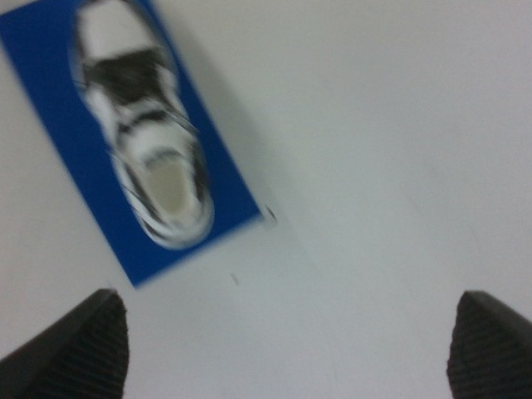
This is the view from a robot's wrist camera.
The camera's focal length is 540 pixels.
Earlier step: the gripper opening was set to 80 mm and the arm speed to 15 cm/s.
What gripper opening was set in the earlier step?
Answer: The gripper opening was set to 80 mm.
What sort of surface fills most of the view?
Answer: A plain, pale whitish surface fills most of the view.
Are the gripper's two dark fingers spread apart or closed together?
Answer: The two fingers are spread apart.
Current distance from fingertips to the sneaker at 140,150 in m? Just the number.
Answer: 0.203
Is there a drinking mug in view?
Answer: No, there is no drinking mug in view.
